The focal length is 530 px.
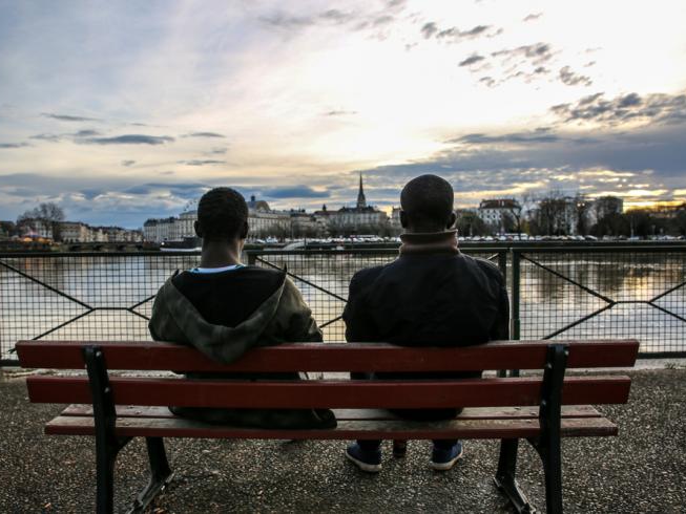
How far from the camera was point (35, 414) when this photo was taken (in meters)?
4.56

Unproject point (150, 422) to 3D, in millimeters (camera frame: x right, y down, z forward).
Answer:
(-983, 846, 2657)

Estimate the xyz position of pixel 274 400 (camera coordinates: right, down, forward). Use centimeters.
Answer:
(-32, 66, 242)

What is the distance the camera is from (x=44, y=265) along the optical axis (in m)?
6.39

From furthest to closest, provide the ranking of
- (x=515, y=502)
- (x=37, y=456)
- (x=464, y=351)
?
1. (x=37, y=456)
2. (x=515, y=502)
3. (x=464, y=351)

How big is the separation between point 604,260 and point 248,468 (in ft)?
16.4

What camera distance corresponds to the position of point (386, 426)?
2.67 m

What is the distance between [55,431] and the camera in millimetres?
2663

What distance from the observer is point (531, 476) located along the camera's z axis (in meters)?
3.46

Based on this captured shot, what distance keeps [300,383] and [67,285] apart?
6.01 metres

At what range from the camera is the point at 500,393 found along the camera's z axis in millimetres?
2472

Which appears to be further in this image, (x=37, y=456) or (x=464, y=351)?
(x=37, y=456)

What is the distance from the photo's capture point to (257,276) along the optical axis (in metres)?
2.57

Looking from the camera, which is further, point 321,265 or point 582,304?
point 582,304

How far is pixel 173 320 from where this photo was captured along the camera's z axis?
255 centimetres

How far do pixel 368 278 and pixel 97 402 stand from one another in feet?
4.83

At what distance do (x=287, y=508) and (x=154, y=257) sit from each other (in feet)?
13.3

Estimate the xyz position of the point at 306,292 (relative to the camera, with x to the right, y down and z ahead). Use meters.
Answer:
(-0.52, 0.50, 7.45)

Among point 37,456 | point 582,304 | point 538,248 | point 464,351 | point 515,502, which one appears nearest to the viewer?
point 464,351

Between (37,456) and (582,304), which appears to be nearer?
(37,456)

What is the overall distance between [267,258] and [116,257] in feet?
5.74

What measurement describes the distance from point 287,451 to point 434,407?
1.77m

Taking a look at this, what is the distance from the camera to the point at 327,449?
387 centimetres
